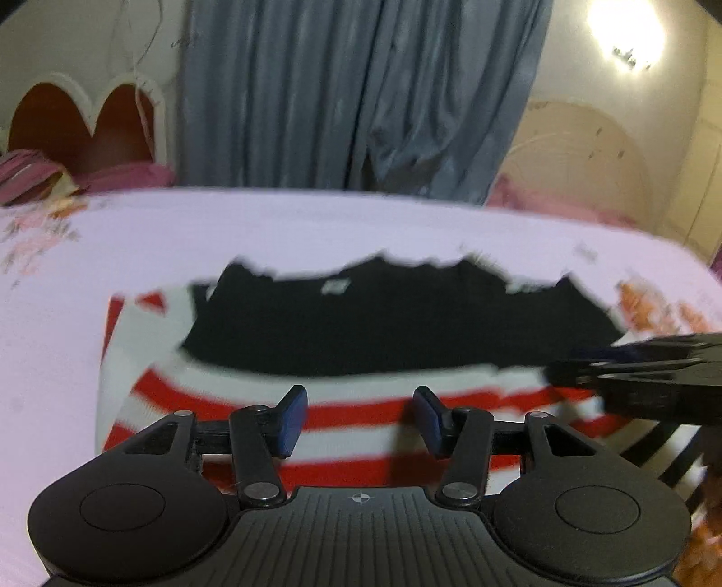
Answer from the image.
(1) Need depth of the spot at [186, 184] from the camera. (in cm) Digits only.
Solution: 122.9
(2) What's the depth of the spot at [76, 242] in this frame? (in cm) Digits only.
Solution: 25.5
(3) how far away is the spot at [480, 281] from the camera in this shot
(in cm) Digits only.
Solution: 29.2
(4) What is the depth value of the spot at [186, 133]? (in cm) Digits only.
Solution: 109.3
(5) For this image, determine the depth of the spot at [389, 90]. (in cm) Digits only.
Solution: 111.7
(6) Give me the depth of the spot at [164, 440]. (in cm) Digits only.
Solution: 8.0
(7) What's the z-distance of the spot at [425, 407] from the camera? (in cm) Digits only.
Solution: 12.7
